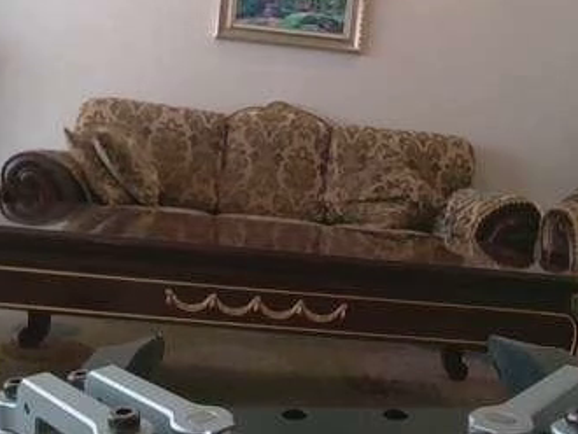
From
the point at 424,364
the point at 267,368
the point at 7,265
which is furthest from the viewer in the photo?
the point at 424,364

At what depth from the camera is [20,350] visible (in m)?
2.35

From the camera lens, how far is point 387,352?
2602 millimetres

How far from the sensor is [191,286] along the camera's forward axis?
171.6 centimetres

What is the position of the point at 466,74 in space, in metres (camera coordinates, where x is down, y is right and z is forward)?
(-0.793, 0.985, 3.770)

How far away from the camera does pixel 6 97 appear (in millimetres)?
3665

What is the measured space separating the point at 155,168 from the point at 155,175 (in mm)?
87

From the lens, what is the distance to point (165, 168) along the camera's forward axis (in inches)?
133.24

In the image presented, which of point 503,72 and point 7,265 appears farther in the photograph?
point 503,72

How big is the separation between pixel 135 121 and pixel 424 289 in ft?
6.91

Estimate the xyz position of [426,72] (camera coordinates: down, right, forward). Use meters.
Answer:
(-0.800, 0.759, 3.762)

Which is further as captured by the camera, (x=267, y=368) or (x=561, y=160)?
(x=561, y=160)

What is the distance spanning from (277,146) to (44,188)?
1173 mm

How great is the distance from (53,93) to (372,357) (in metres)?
2.24

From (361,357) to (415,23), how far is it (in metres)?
1.98

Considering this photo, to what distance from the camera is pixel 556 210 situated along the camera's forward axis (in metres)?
2.74

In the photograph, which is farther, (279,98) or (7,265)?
(279,98)

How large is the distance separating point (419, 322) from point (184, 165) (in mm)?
1924

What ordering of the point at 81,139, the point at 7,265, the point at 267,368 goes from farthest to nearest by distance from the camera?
1. the point at 81,139
2. the point at 267,368
3. the point at 7,265

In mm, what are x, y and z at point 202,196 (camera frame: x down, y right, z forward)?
(-101, -427, 3398)

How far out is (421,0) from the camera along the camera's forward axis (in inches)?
146.86

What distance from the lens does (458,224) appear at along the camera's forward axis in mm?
3072

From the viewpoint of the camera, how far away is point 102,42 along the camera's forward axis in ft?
12.04
